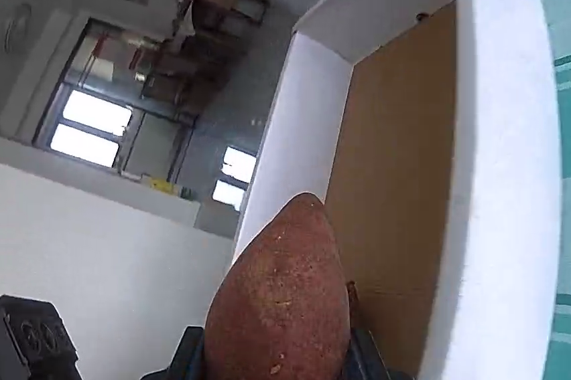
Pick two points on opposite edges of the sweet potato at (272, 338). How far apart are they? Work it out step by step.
Physical size ≈ 3.6 cm
Endpoints: (205, 338), (348, 338)
Size in pixels = 348 − 205 = 143 px
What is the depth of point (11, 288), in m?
1.685
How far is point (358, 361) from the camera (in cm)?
9.7
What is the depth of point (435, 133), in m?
0.344
